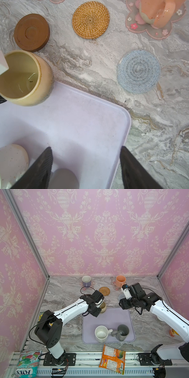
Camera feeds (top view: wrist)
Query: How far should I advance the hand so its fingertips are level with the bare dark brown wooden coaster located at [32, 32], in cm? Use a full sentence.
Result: The fingertips would draw level with the bare dark brown wooden coaster located at [32, 32] after a forward move of 29.8 centimeters.
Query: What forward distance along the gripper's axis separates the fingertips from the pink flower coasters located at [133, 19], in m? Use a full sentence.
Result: In the gripper's forward direction, the gap from the tips to the pink flower coasters located at [133, 19] measures 0.286 meters.
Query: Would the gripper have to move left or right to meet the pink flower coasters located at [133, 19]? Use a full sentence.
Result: With the gripper as reference, the pink flower coasters located at [133, 19] sits to the right.
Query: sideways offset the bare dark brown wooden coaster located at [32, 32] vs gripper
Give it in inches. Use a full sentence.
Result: The side offset from the fingertips to the bare dark brown wooden coaster located at [32, 32] works out to 6.4 inches to the left.
